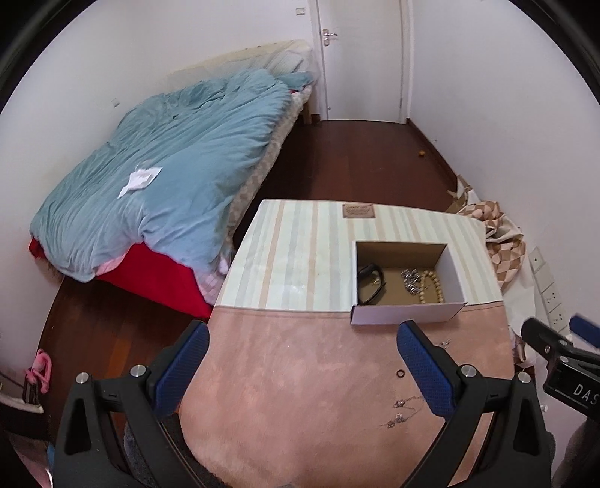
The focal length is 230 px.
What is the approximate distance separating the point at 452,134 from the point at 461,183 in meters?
0.602

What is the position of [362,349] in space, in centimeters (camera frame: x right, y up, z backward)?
(9.4, -14.6, -32.5)

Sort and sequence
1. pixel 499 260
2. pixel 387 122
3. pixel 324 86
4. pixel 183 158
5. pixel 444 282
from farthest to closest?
pixel 387 122 → pixel 324 86 → pixel 499 260 → pixel 183 158 → pixel 444 282

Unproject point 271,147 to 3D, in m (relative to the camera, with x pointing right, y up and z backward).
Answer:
(-0.118, 0.417, -0.822)

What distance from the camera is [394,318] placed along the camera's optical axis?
1.053ft

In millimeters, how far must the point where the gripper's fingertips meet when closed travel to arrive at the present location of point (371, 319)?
233

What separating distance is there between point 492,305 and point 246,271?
1.637ft

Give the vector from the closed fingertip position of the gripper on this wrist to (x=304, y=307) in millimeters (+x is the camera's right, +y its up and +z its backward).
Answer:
(6, -55, -253)

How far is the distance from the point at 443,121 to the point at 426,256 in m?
1.557

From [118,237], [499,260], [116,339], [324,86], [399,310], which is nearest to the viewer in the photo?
[399,310]

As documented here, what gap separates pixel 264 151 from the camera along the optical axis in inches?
28.54

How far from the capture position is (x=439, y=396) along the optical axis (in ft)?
0.203

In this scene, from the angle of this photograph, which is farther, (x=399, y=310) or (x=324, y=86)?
(x=324, y=86)

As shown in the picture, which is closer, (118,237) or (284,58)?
(118,237)

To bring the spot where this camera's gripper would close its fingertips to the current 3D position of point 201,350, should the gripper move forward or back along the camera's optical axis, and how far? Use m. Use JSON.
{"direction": "back", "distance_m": 0.035}

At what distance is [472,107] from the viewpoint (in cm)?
83.9

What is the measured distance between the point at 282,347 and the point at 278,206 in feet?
1.127

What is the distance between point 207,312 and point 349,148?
1.609 m

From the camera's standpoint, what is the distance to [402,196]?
1242 mm

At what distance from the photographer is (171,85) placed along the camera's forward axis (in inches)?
65.73

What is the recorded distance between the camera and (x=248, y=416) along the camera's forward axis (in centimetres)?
27.1

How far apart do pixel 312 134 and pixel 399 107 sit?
3.382 feet

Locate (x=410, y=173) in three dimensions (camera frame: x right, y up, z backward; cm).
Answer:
(75.5, 56.0, -139.4)

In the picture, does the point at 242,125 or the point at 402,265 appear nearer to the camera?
the point at 402,265

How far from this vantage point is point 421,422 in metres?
0.234

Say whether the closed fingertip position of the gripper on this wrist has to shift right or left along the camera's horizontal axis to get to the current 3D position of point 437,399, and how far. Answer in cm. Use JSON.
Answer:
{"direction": "right", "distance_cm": 5.1}

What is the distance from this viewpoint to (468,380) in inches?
2.23
